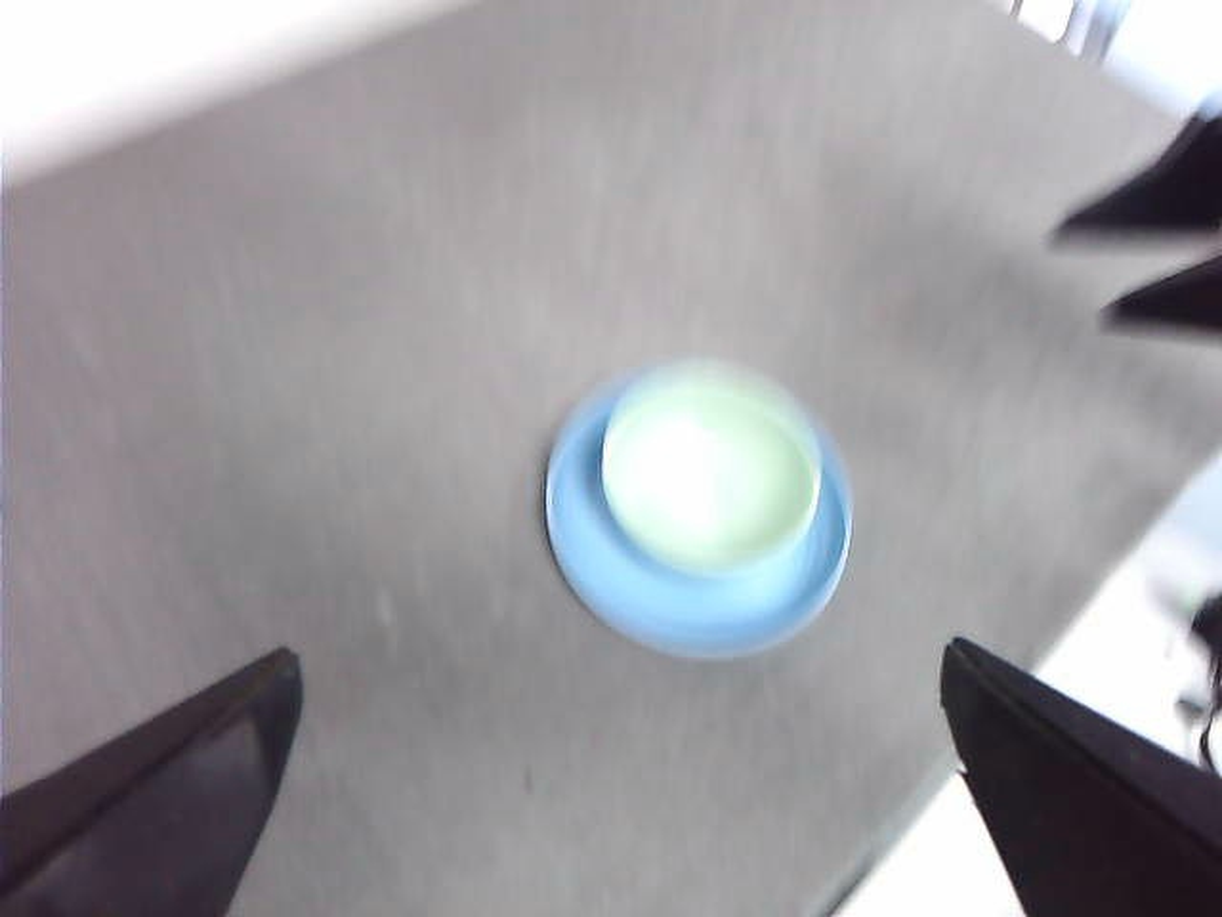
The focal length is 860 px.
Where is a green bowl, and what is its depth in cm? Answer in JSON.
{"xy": [711, 453], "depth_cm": 60.6}
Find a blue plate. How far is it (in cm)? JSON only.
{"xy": [676, 612], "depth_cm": 54.0}
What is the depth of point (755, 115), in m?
0.811
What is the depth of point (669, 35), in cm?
86.0
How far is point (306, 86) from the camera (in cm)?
77.5
